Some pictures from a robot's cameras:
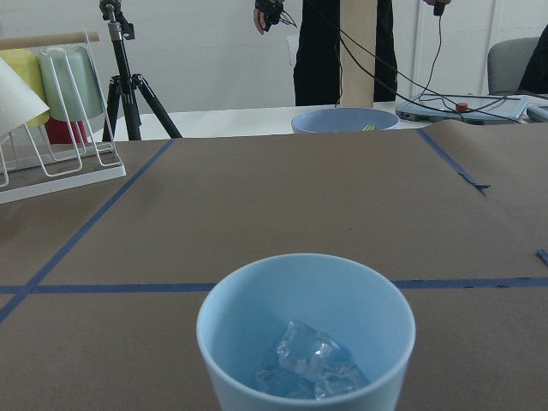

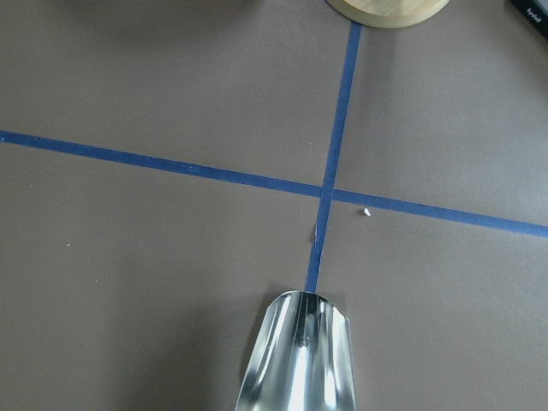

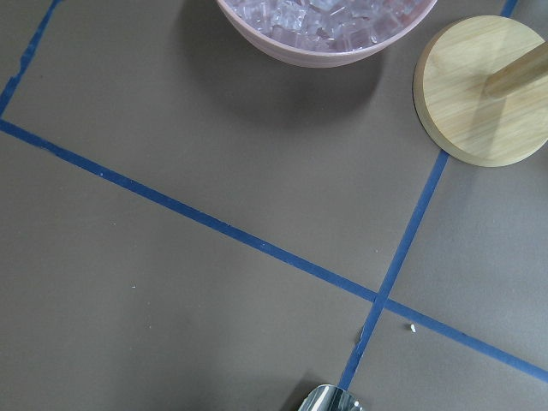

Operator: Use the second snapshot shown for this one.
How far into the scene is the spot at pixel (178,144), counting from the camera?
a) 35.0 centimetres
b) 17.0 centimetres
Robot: a
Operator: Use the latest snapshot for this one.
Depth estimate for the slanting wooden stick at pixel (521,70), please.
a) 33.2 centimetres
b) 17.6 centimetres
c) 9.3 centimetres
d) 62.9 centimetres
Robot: a
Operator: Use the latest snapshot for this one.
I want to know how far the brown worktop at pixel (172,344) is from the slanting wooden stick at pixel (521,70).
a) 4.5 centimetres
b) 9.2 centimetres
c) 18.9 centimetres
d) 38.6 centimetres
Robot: d
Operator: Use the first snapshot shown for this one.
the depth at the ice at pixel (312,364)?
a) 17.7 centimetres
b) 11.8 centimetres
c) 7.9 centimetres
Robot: a
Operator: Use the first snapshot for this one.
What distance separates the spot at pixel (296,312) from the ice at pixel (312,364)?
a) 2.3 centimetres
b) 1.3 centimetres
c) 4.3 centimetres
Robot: a
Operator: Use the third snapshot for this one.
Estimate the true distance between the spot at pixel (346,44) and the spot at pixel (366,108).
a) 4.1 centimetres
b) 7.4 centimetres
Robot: b
